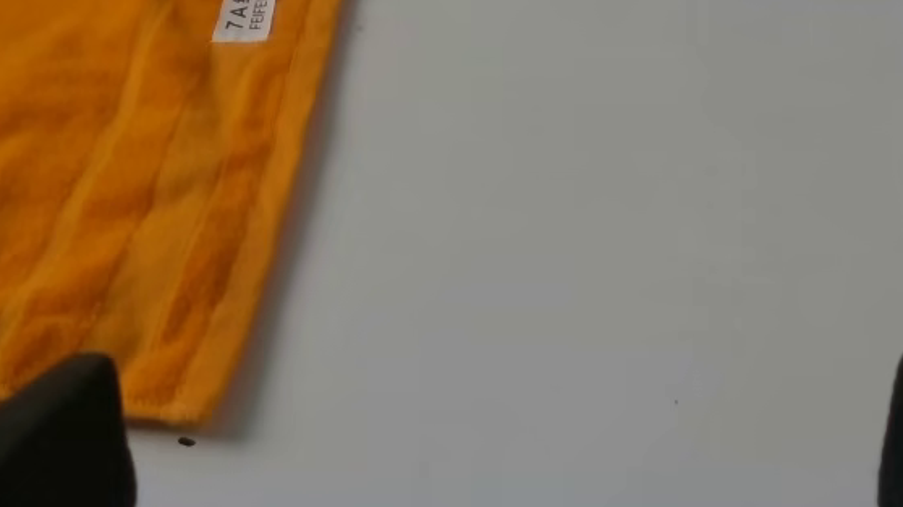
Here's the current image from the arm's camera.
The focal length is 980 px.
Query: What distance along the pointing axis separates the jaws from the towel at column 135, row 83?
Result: 36.5 centimeters
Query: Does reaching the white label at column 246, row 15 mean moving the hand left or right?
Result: Left
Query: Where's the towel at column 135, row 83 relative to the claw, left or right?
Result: Left
